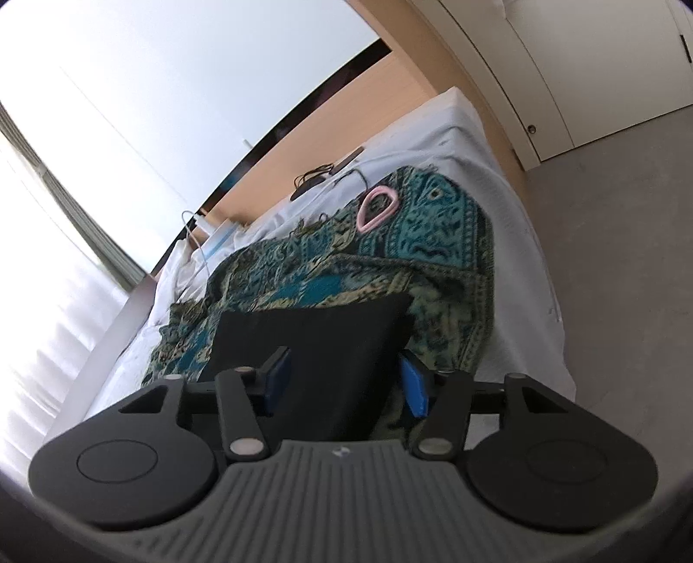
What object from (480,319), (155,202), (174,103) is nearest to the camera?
(480,319)

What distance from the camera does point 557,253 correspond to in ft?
2.27

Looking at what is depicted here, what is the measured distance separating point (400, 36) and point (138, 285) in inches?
64.66

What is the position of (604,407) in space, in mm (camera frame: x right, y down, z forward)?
(461, 234, 397)

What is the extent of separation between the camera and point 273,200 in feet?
2.53

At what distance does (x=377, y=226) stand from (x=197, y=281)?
1.998 ft

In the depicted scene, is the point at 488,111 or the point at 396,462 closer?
the point at 396,462

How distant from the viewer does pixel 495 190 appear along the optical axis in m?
0.28

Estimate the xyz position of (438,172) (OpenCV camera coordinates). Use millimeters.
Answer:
(75, -82, 243)

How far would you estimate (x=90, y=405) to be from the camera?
3.736ft

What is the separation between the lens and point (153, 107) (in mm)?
660

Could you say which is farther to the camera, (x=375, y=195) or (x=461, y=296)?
(x=375, y=195)

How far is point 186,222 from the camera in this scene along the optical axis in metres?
0.97

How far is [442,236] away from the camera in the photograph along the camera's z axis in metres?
0.21

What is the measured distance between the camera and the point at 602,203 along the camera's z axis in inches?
25.87

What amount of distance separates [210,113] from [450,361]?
2.355ft

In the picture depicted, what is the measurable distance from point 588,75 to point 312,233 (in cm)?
101.9
